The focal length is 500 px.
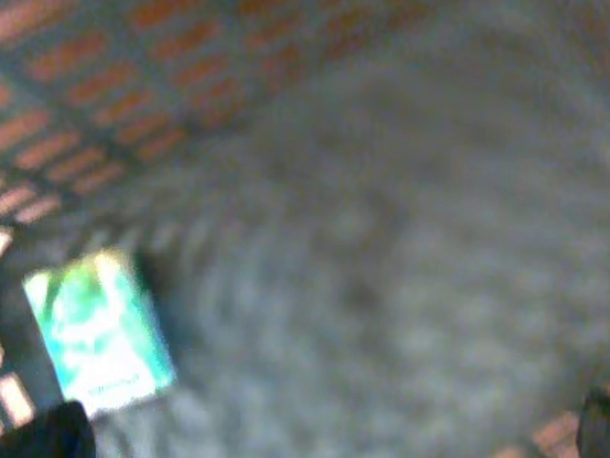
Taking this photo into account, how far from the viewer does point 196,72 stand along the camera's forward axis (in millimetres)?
217

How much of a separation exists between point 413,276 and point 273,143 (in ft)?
0.355

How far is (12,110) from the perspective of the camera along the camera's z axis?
187mm

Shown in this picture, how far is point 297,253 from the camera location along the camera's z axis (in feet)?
0.908

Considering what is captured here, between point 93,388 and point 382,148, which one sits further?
point 382,148

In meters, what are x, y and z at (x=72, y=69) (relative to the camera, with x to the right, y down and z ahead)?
(-0.082, -0.056, 0.181)

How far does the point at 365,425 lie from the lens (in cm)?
26.9

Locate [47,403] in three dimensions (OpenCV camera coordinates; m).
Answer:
(-0.138, 0.094, 0.270)

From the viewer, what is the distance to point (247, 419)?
0.270 meters

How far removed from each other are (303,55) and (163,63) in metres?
0.077

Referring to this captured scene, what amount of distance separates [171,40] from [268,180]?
0.336 feet

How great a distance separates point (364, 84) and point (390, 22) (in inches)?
1.38

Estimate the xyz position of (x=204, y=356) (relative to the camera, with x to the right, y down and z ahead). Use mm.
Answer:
(-55, 71, 274)

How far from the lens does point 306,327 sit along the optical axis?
0.899 feet

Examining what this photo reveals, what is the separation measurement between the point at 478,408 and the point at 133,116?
23.3 centimetres

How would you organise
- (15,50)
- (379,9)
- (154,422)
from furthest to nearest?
(154,422), (379,9), (15,50)

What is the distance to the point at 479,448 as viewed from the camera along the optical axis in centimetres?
26.6

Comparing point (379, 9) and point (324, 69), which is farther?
point (324, 69)

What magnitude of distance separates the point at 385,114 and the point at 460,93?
4.5cm

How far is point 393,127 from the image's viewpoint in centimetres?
28.0

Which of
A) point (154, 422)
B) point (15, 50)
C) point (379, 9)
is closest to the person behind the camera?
point (15, 50)

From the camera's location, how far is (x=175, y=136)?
257 mm
